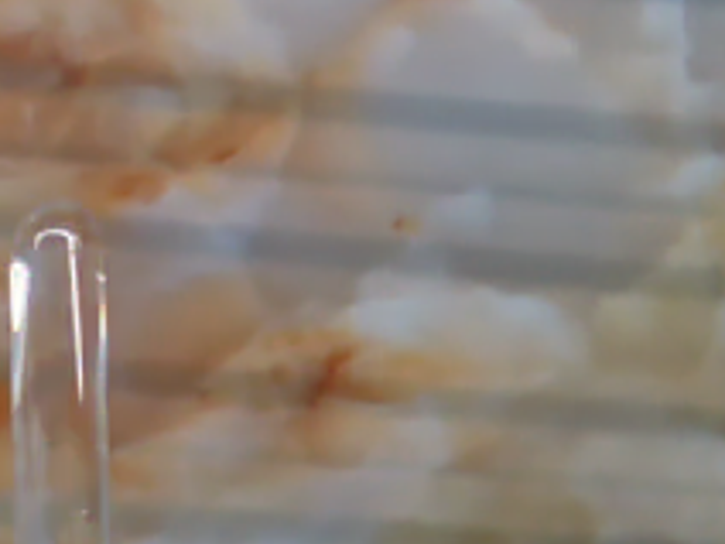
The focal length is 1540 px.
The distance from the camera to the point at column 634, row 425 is 46.2 cm.
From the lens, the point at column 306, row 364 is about 43.4 cm away.
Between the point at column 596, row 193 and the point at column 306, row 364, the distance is 9.3 cm.
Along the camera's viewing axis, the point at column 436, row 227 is 43.7 cm out.
